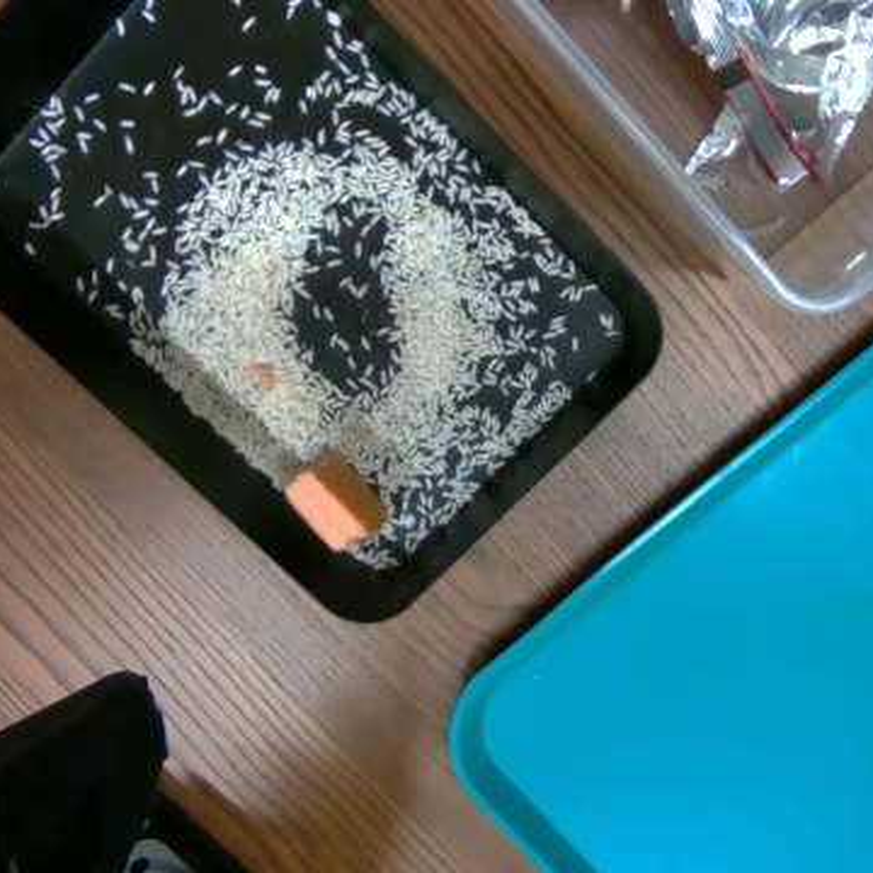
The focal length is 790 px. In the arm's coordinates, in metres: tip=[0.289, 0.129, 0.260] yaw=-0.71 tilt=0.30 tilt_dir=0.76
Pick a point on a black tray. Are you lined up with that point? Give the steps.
Black tray: at (35, 44)
Going straight down, the gripper lands at: (517, 422)
Gap right in the picture ≈ -0.190 m
Gap up in the picture ≈ 0.152 m
Picture right, in the arm's axes = (cos(yaw), sin(yaw)) = (cos(-0.71), sin(-0.71)) = (0.758, -0.652)
Picture up, in the arm's axes = (-sin(yaw), cos(yaw)) = (0.652, 0.758)
Move = gap right × picture right + gap up × picture up = -0.190 × (0.758, -0.652) + 0.152 × (0.652, 0.758) = (-0.045, 0.239) m
Target = tip + move = (0.289, 0.129) + (-0.045, 0.239) = (0.244, 0.368) m
Distance to move = √((-0.045)² + 0.239²) = 0.243 m
Lined up (within 0.02 m)? 0.243 ≥ 0.02, so no
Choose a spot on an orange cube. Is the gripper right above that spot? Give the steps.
Orange cube: at (331, 495)
Going straight down, the gripper lands at: (517, 422)
Gap right in the picture ≈ -0.076 m
Gap up in the picture ≈ -0.025 m
Picture right, in the arm's axes = (cos(yaw), sin(yaw)) = (cos(-0.71), sin(-0.71)) = (0.758, -0.652)
Picture up, in the arm's axes = (-sin(yaw), cos(yaw)) = (0.652, 0.758)
Move = gap right × picture right + gap up × picture up = -0.076 × (0.758, -0.652) + (-0.025) × (0.652, 0.758) = (-0.074, 0.031) m
Target = tip + move = (0.289, 0.129) + (-0.074, 0.031) = (0.215, 0.160) m
Distance to move = √((-0.074)² + 0.031²) = 0.080 m
Lined up (within 0.02 m)? 0.080 ≥ 0.02, so no
